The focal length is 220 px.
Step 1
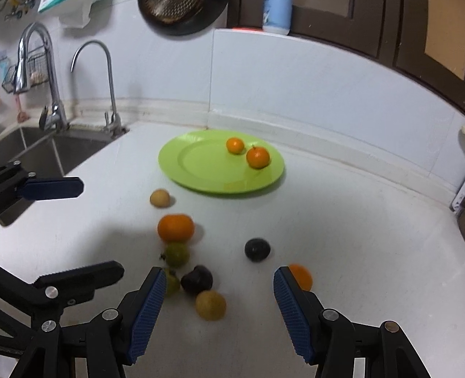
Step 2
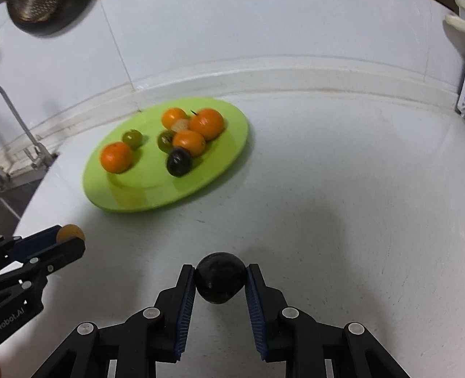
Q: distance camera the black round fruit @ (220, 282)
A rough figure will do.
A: 0.10 m
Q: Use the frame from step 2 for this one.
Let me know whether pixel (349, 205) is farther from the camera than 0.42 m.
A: nope
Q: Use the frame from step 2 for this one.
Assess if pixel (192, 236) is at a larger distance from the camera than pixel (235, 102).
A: nope
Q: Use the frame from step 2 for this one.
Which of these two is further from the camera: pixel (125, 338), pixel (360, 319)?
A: pixel (360, 319)
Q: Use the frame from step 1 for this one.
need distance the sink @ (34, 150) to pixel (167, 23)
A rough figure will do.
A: 0.52 m
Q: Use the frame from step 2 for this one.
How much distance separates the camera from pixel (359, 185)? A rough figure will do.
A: 0.20 m
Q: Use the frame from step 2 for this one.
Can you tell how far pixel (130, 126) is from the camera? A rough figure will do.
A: 0.31 m
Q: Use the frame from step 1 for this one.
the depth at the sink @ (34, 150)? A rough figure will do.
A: 0.47 m
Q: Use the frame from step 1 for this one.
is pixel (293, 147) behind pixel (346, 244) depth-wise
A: yep
